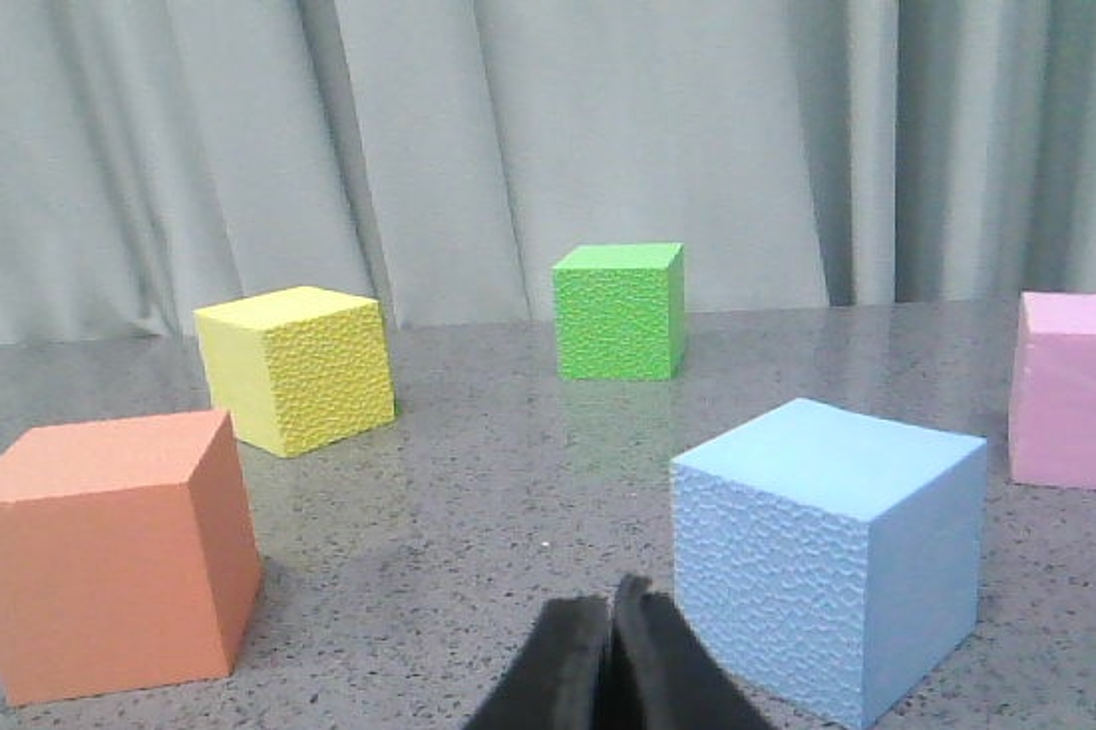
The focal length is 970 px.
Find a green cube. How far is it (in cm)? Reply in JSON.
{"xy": [619, 293], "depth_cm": 49.8}
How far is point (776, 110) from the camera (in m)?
0.593
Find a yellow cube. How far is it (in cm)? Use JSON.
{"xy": [293, 357], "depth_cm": 43.0}
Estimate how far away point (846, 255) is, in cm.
64.2
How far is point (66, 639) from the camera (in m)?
0.270
